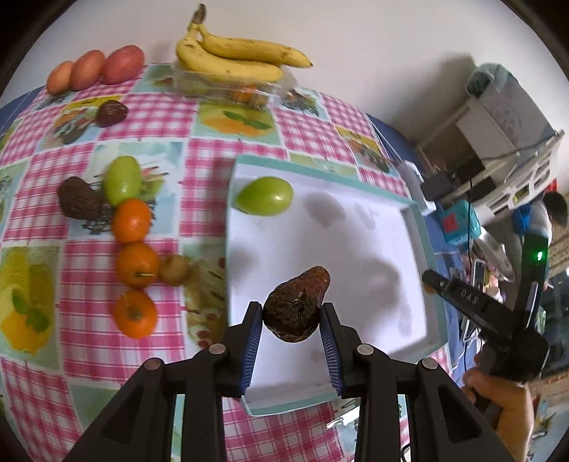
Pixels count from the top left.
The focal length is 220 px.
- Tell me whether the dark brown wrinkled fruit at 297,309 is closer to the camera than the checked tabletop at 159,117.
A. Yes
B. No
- A
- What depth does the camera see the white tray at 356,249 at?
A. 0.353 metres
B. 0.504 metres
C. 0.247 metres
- C
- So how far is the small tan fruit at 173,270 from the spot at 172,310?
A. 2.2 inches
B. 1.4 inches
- B
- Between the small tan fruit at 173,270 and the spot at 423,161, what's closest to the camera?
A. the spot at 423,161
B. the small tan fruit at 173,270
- B
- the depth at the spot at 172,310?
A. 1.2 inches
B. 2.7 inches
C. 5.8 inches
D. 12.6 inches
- C
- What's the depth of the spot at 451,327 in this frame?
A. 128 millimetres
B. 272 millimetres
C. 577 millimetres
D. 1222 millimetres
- B
